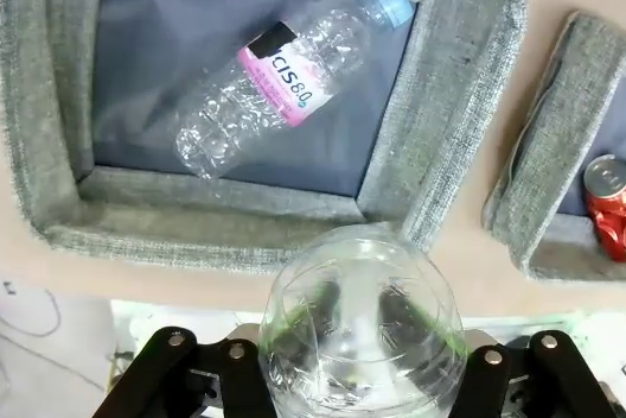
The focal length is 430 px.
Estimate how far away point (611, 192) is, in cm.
38.9
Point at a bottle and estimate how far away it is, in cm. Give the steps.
Position in the image: (291, 70)
Opposite edges: (262, 34), (316, 108)
Apparent size = sqrt((316 - 262)^2 + (108 - 34)^2) = 92 px
Real size: about 6.2 cm
Distance = focal length * real size / apparent size = 430 * 6.2 / 92 = 29.0 cm
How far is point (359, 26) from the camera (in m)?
0.28
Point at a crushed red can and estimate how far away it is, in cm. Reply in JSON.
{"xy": [614, 196], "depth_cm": 38.7}
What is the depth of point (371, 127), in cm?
34.6
